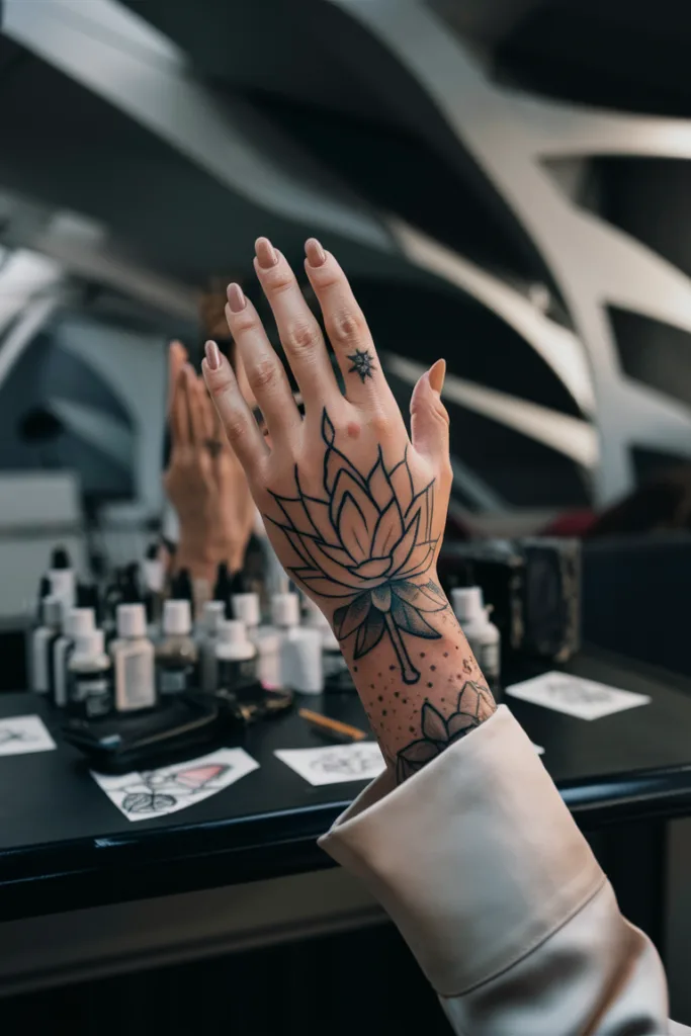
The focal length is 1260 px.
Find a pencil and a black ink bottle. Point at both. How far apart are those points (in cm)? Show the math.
Pencil: at (332, 726), depth ≈ 112.0 cm
Black ink bottle: at (176, 650), depth ≈ 122.7 cm
Difference in the image plane ≈ 16.2 cm
Depth difference = 122.7 - 112.0 = 10.7 cm
Straight-line distance = √(difference in the image plane² + depth difference²) = √(16.2² + 10.7²) = 19.4 cm
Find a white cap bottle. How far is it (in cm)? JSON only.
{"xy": [479, 632], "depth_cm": 124.0}
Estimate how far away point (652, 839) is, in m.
1.119
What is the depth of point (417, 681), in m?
0.782
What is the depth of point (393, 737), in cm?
77.4
